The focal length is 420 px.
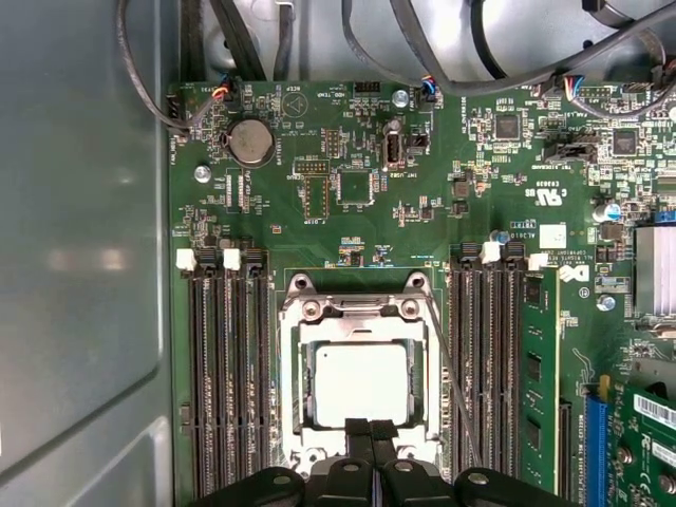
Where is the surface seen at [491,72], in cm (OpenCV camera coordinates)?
(7.6, -9.3, 20.6)

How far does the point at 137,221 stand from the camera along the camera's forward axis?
17.4cm

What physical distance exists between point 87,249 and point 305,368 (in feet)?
0.351

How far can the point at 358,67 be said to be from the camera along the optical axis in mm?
214

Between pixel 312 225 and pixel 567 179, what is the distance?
126 mm

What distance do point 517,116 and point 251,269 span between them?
145mm

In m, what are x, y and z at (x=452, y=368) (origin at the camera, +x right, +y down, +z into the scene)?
(0.055, 0.052, 0.199)

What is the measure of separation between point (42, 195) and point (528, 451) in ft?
0.704

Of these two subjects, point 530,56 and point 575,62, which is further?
point 530,56

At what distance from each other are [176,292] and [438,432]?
0.143m

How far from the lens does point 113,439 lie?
150 millimetres

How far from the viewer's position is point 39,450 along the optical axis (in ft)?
0.367

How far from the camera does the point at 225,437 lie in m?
0.198

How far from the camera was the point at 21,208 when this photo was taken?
4.23 inches

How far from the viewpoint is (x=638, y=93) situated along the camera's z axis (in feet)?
0.662

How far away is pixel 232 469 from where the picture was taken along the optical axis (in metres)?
0.199

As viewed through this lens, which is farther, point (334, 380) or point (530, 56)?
point (530, 56)

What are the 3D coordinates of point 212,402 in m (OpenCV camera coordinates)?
(-0.059, 0.068, 0.197)

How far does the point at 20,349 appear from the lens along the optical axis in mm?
106

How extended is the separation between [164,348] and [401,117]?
156mm
